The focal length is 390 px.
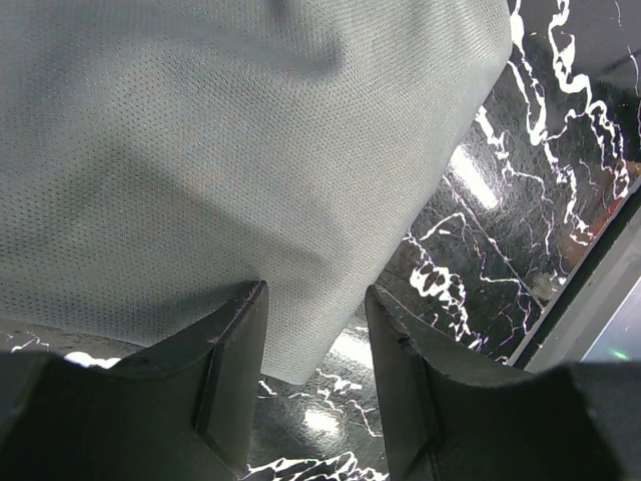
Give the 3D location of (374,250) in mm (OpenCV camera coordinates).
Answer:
(23, 3, 170)

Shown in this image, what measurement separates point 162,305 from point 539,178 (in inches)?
10.96

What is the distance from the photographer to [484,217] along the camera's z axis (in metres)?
0.27

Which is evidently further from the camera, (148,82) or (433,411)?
(148,82)

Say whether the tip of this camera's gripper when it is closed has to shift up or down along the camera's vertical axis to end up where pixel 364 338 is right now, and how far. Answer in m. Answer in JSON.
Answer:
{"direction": "down", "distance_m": 0.042}

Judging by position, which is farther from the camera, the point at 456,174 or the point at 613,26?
the point at 613,26

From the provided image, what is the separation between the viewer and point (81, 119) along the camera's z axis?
0.332ft

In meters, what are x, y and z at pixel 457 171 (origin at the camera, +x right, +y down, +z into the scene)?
(0.084, -0.045, 0.241)

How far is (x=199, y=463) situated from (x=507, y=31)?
211mm

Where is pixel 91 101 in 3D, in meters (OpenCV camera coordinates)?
(-0.060, -0.037, 0.101)

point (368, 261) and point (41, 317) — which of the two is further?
point (368, 261)

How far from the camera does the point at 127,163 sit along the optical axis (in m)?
0.11

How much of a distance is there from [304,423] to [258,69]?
8.62 inches

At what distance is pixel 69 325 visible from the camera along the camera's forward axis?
0.12 metres

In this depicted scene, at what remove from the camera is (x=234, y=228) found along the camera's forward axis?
0.442ft

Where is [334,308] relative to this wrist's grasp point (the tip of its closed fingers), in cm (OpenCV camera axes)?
(0.7, 0.9, 2.1)

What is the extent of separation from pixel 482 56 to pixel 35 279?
0.19m

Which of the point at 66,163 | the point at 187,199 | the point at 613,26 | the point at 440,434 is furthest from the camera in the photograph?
the point at 613,26

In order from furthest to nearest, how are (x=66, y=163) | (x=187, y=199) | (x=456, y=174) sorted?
(x=456, y=174)
(x=187, y=199)
(x=66, y=163)

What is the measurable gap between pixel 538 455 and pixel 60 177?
118mm

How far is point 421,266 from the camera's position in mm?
257

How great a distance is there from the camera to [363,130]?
0.14 m

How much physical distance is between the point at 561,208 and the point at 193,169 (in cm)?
31.7

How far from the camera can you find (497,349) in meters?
0.36

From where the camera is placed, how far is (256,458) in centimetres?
24.5

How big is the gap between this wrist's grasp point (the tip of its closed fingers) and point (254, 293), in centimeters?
2.8

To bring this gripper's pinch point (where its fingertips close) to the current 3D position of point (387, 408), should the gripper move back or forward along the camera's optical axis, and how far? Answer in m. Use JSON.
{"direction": "back", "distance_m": 0.041}
